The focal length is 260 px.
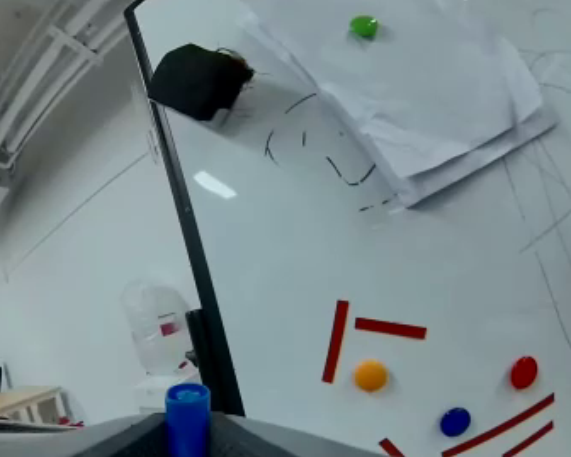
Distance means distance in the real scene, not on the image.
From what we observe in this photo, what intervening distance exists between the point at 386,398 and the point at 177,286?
1.271 meters

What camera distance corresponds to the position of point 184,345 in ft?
3.635

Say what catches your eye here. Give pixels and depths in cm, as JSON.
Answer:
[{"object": "blue cap", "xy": [187, 440], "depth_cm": 7.4}]

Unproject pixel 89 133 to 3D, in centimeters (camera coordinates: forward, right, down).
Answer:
(165.8, -148.4, -87.0)

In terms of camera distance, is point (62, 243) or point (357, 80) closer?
point (357, 80)

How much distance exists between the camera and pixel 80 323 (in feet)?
4.679

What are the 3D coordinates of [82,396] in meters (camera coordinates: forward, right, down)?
(1.324, -1.579, 1.360)

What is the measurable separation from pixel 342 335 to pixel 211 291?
14.1cm

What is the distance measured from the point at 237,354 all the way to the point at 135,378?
155.5cm

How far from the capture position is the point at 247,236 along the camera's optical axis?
268mm

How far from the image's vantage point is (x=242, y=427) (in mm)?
77

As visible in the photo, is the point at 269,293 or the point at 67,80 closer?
the point at 269,293

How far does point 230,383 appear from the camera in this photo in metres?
0.243

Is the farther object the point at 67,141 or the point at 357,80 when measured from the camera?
the point at 67,141

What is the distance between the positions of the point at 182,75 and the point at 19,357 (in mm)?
3611

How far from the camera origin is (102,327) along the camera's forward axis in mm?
1364

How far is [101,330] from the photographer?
4.476 ft

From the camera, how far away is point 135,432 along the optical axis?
0.060 metres
